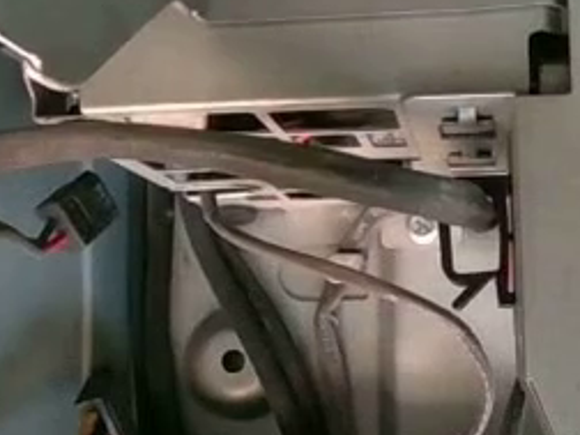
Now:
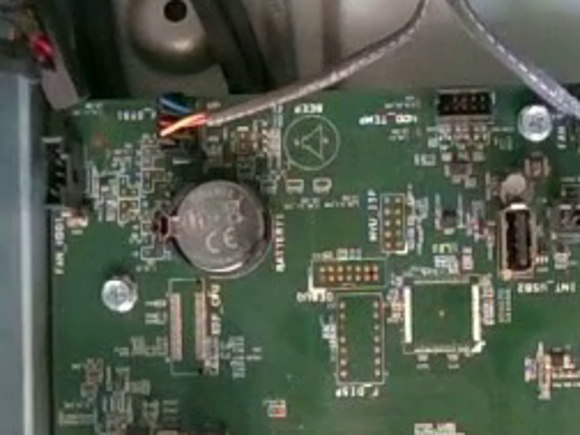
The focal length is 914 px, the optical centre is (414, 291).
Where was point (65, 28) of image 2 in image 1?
[127, 401]
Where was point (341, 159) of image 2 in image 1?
out of view
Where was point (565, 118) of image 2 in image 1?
out of view
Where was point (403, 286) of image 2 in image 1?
out of view
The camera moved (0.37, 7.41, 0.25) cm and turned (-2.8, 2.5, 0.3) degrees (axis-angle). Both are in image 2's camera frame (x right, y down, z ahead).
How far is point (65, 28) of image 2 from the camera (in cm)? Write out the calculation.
Same point in image 1: (127, 401)
Lens distortion: small
Corrected for the turn = (127, 401) rotated by (2.8, -2.5, -0.3) degrees = (85, 359)
Parallax in y = 359 - 28 = 331 px
Pixels from centre = 359 - 291 = 68 px
Depth = (focal length * move down - pixels from centre * move ahead) / parallax = (914 * 7.41 - 68 * 0.25) / 331 = (6772.74 - 17) / 331 = 6755.74 / 331 = 20.4 cm
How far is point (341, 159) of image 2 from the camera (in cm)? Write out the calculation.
Same point in image 1: out of view, so can't triangulate
Estimated depth ≈ 20.4 cm
